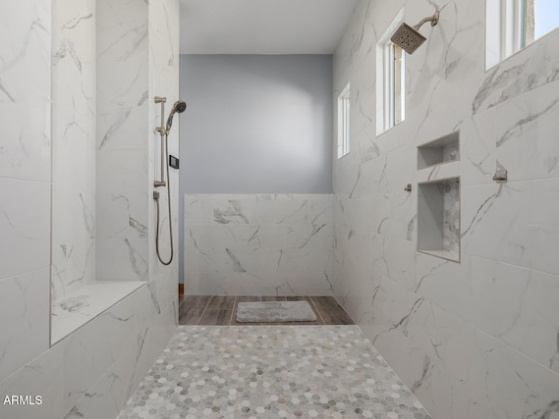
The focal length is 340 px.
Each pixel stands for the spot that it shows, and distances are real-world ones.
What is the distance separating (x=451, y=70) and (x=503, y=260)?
2.66 feet

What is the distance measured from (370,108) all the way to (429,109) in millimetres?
913

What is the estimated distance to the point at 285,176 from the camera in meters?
3.82

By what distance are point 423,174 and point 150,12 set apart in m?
1.84

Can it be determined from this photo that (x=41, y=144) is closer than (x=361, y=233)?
Yes

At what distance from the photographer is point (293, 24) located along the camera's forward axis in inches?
126

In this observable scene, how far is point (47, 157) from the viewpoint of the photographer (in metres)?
1.07

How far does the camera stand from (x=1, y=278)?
0.89 m

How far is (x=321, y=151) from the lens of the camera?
12.6 feet

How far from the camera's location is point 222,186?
3.82 meters

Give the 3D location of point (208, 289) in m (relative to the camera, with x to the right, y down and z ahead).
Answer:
(-0.77, 0.88, 3.73)

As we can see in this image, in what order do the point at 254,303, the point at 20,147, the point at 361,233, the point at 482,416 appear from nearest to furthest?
1. the point at 20,147
2. the point at 482,416
3. the point at 361,233
4. the point at 254,303

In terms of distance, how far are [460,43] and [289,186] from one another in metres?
2.59

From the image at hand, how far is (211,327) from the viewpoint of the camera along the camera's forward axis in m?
2.78

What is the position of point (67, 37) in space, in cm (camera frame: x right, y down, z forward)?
(-110, -89, 178)

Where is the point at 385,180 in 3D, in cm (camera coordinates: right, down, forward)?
(68, -19, 215)

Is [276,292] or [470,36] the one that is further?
[276,292]

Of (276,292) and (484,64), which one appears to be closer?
(484,64)

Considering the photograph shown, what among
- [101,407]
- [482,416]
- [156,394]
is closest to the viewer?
[482,416]

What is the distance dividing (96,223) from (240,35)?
2410 mm

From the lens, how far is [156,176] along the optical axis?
85.9 inches

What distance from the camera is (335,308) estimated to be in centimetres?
329

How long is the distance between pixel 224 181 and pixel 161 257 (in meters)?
1.70
